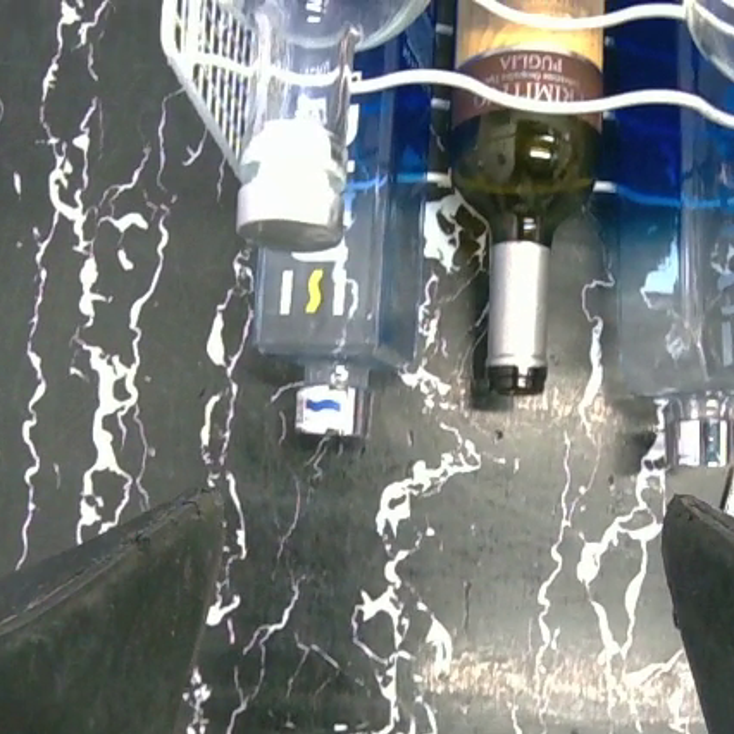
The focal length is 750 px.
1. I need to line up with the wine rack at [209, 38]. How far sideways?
8.6 centimeters left
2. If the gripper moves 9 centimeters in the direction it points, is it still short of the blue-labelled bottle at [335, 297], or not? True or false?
true
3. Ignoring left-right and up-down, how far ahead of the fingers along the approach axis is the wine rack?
19.5 centimeters
